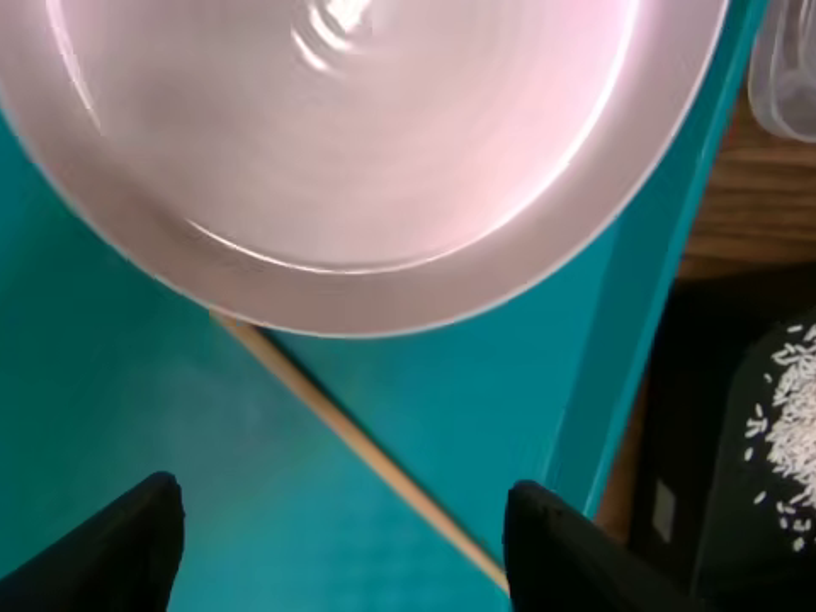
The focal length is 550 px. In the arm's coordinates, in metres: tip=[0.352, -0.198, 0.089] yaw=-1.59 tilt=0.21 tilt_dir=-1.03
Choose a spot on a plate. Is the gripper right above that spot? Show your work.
Plate: pixel (345, 153)
Going straight down, the gripper lands at: (302, 343)
Gap right in the image ≈ 0.015 m
Gap up in the image ≈ 0.051 m
Image right, in the arm's axes = (cos(yaw), sin(yaw)) = (cos(-1.59), sin(-1.59)) = (-0.019, -1.000)
Image up, in the arm's axes = (-sin(yaw), cos(yaw)) = (1.000, -0.019)
Move = gap right × image right + gap up × image up = 0.015 × (-0.019, -1.000) + 0.051 × (1.000, -0.019) = (0.051, -0.016) m
Target = tip + move = (0.352, -0.198) + (0.051, -0.016) = (0.403, -0.214) m
Length of the move = √(0.051² + (-0.016)²) = 0.053 m
Lined up (within 0.02 m)? 0.053 ≥ 0.02, so no
